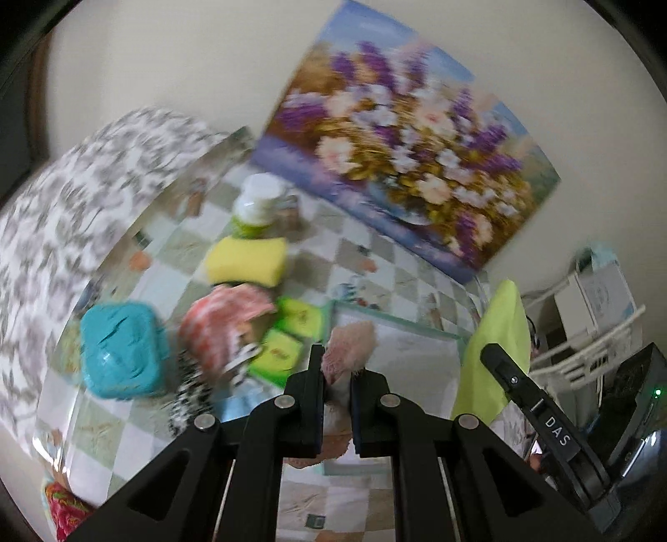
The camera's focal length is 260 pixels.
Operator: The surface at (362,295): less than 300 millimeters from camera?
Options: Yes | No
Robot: No
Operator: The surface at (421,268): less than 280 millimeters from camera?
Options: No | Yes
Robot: No
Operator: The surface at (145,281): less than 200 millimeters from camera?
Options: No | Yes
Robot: No
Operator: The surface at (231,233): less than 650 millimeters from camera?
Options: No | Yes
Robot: Yes
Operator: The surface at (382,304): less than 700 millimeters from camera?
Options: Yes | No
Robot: Yes
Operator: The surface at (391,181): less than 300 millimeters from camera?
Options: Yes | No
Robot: No
